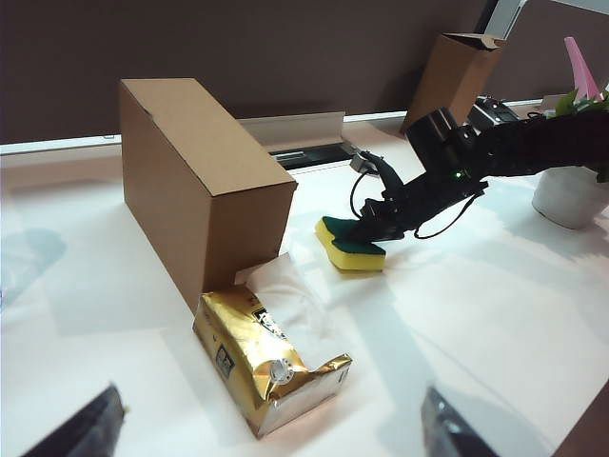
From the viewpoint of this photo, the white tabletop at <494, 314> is 61 cm away.
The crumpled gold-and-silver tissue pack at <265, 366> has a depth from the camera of 38 cm.
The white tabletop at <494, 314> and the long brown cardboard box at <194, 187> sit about 45 cm from each other.
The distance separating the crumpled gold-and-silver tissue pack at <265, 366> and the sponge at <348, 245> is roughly 26 cm.
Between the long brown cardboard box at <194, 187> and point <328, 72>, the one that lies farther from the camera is point <328, 72>.
